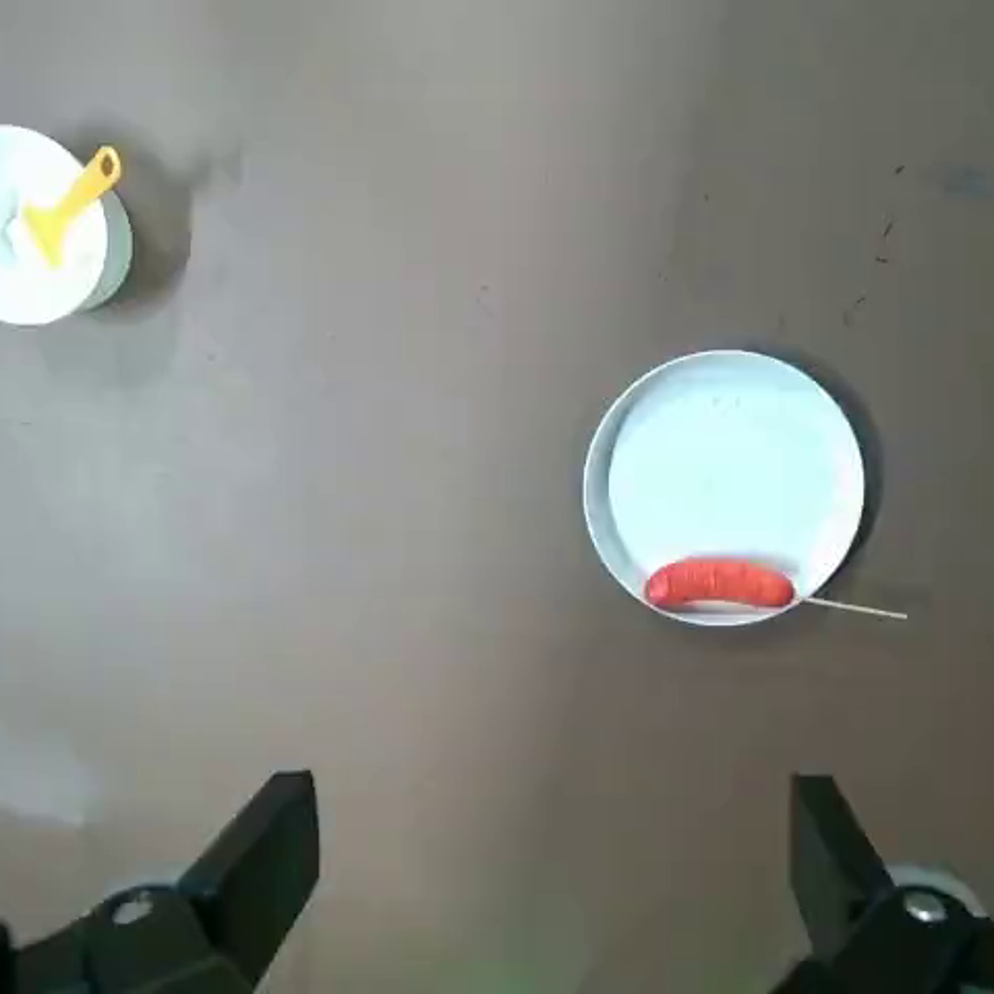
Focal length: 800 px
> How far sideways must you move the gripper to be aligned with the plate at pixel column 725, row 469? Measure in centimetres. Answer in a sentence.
The horizontal offset in the image from the tool tip to the plate at pixel column 725, row 469 is 8.9 centimetres right.
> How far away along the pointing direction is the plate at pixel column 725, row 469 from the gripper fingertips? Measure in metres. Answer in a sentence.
The gripper's remaining advance to be level with the plate at pixel column 725, row 469 is 0.389 metres.
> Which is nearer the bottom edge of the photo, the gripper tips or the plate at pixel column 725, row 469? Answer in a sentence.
The gripper tips are closer to the bottom edge than the plate at pixel column 725, row 469.
